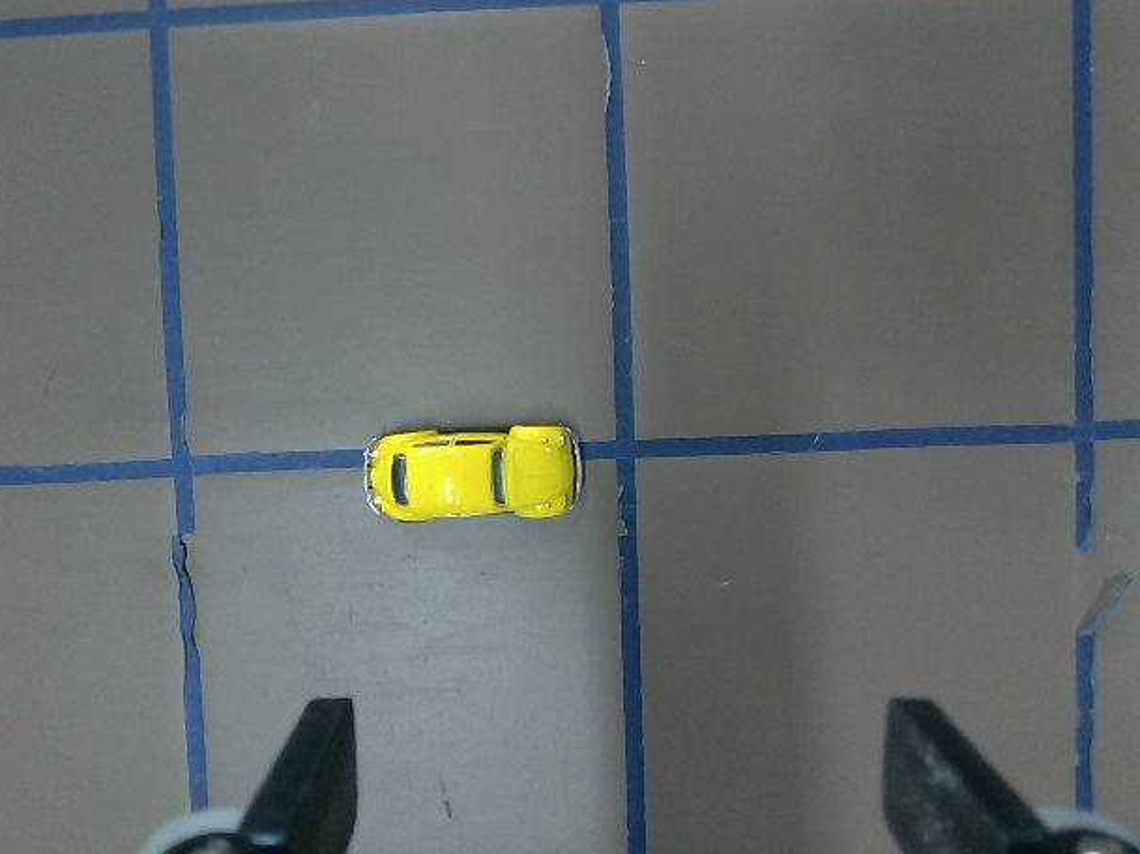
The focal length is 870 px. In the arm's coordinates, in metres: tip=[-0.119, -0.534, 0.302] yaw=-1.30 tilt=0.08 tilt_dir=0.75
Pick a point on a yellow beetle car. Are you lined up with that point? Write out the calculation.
Yellow beetle car: pixel (425, 474)
Going straight down, the gripper lands at: (590, 492)
Offset right in the picture ≈ -0.084 m
Offset up in the picture ≈ 0.014 m
Picture right, in the arm's axes = (cos(yaw), sin(yaw)) = (cos(-1.30), sin(-1.30)) = (0.267, -0.964)
Picture up, in the arm's axes = (-sin(yaw), cos(yaw)) = (0.964, 0.267)
Move = offset right × picture right + offset up × picture up = -0.084 × (0.267, -0.964) + 0.014 × (0.964, 0.267) = (-0.009, 0.085) m
Goal = tip + move = (-0.119, -0.534) + (-0.009, 0.085) = (-0.128, -0.449) m
Distance to move = √((-0.009)² + 0.085²) = 0.085 m
Lined up (within 0.02 m)? 0.085 ≥ 0.02, so no
